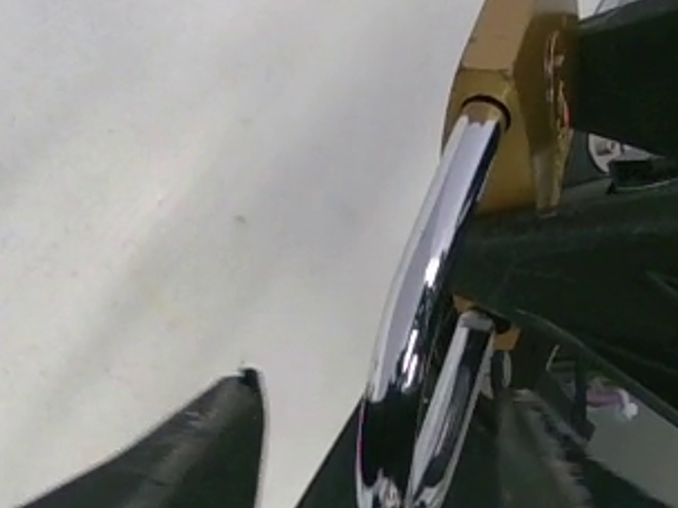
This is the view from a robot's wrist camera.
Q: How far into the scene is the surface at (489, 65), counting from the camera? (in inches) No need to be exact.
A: 6 in
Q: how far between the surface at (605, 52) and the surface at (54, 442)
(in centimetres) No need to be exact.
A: 23 cm
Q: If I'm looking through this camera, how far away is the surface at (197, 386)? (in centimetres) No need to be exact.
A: 37 cm
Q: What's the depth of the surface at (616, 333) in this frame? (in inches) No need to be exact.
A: 6 in
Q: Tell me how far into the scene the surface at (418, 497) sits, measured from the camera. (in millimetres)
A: 150 mm
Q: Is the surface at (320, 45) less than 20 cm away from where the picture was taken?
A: no
